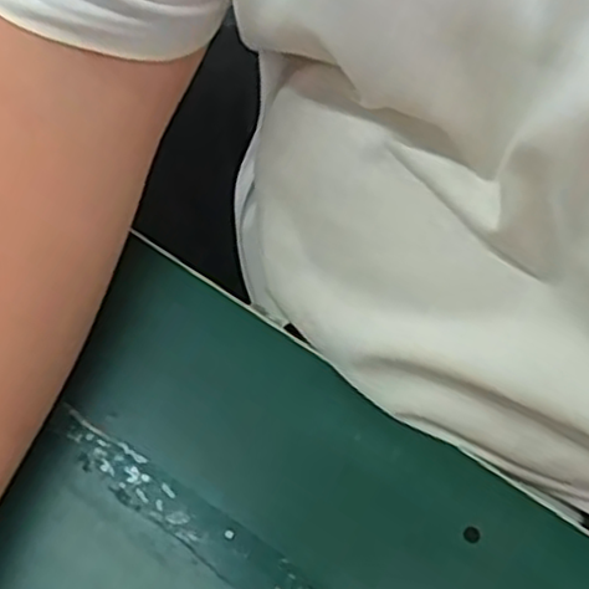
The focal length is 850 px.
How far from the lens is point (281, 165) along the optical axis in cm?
36.9

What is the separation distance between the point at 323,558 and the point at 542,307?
5.07 inches

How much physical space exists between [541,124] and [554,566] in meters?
0.177

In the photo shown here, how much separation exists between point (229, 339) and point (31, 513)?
0.347ft

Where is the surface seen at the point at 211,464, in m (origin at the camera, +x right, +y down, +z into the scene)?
(-0.034, 0.069, 0.345)

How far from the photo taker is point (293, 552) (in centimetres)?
33.0

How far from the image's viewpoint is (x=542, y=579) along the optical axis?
1.070 feet

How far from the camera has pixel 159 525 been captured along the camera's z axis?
0.335 metres

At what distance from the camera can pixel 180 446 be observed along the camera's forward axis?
1.139ft

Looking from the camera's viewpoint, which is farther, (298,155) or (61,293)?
(298,155)

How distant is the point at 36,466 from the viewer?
1.114 ft

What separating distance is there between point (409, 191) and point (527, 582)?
0.505 feet

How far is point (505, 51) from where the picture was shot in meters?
0.245

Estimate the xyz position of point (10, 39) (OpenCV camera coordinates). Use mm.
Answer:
(-107, -96, 312)

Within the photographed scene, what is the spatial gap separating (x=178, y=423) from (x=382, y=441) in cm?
8.4

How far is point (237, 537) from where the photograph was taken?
33.2 cm

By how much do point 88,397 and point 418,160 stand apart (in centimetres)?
16.4

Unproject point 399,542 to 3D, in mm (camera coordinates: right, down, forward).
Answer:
(40, 96, 332)

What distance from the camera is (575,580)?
0.326 m

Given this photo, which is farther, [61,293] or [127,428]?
[127,428]
